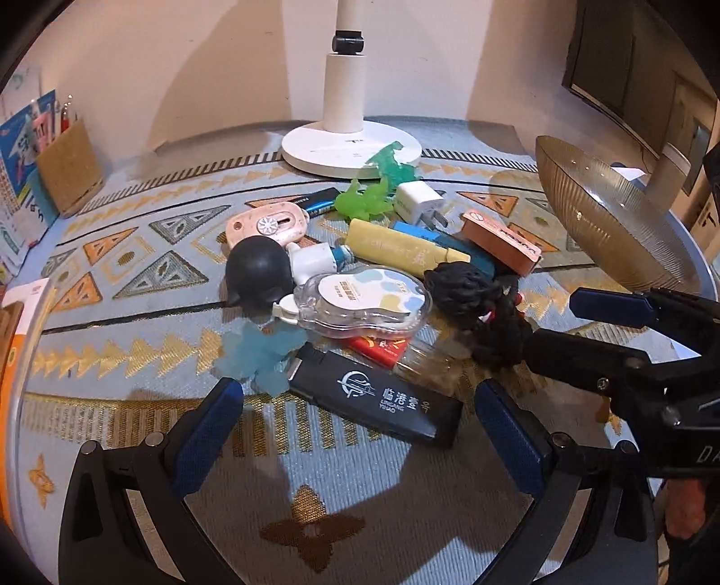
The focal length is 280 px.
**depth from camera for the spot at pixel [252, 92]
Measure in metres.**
0.27 m from the camera.

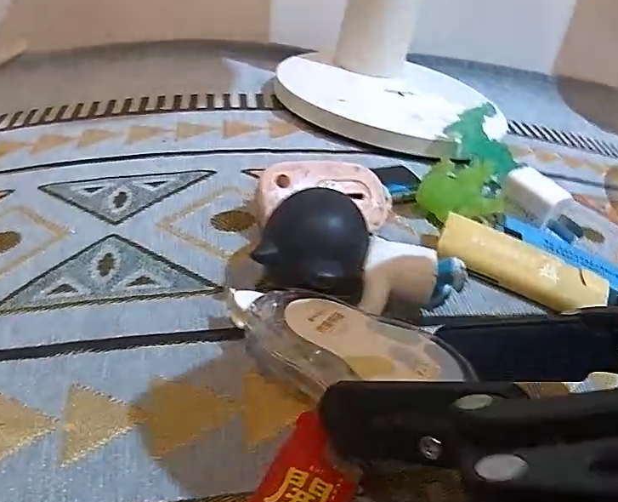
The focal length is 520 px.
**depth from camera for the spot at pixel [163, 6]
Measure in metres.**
0.37 m from the camera.

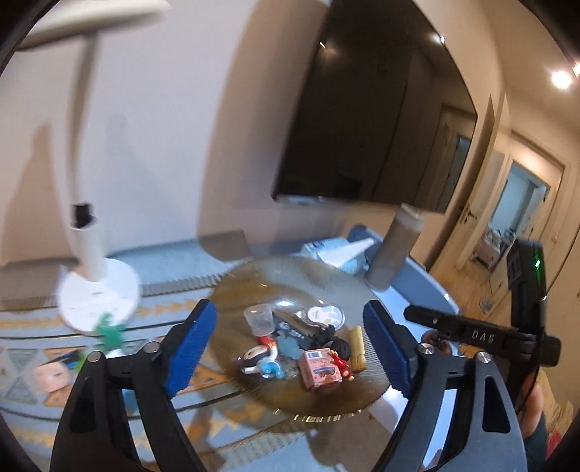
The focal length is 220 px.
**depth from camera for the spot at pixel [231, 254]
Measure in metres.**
0.44 m from the camera.

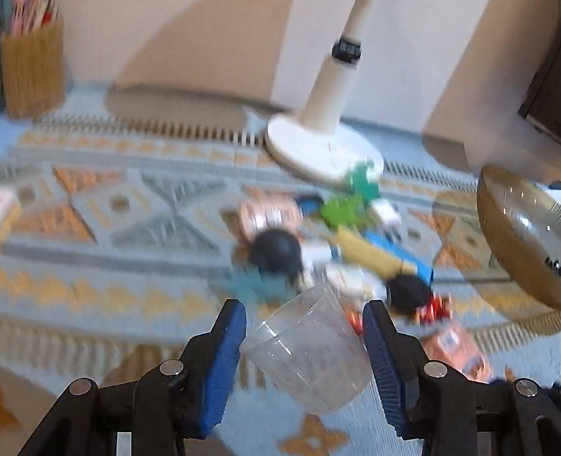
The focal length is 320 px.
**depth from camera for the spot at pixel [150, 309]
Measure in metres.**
0.19 m from the camera.

